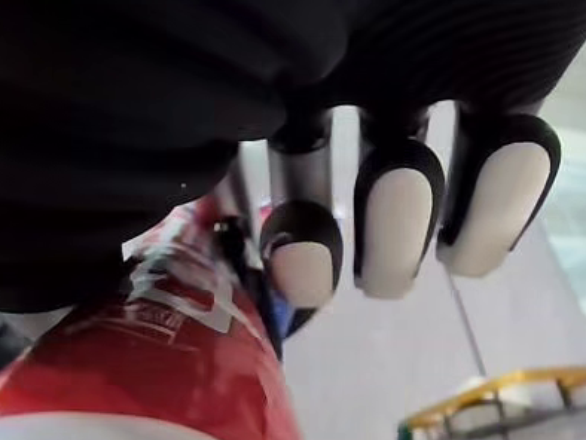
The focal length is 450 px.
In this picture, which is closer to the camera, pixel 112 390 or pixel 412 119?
pixel 112 390

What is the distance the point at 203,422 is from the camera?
0.059 m

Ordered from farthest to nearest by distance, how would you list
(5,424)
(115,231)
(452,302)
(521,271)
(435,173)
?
(452,302) → (521,271) → (435,173) → (115,231) → (5,424)

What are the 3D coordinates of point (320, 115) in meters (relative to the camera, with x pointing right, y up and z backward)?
(0.006, 0.021, -0.094)

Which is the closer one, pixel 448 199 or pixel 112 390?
pixel 112 390

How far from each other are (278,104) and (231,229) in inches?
3.30

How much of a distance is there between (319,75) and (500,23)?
0.030 m

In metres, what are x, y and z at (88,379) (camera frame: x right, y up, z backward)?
(-0.028, -0.022, -0.062)

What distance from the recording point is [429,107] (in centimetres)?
9.2

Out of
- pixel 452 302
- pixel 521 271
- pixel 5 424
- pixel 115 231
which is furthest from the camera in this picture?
pixel 452 302

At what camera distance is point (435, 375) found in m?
0.802

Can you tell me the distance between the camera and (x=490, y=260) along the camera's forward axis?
10.7cm

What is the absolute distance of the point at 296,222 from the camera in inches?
4.26

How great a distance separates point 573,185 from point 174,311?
600mm

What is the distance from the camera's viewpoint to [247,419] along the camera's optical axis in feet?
0.211

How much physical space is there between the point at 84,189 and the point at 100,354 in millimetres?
24

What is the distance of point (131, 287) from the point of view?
0.301 feet

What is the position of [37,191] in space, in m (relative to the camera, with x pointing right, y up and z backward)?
(-0.032, 0.003, -0.062)

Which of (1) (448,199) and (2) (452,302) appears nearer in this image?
(1) (448,199)

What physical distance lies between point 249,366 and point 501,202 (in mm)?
63

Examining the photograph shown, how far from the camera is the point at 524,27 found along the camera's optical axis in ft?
0.236

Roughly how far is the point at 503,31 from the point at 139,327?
7.6cm

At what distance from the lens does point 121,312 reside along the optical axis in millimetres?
82
